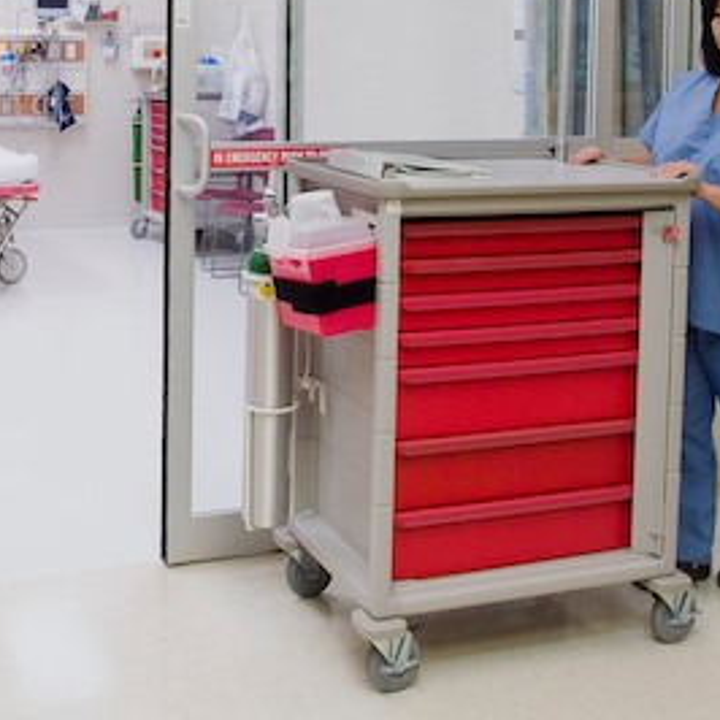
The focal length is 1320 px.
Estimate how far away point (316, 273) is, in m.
2.660
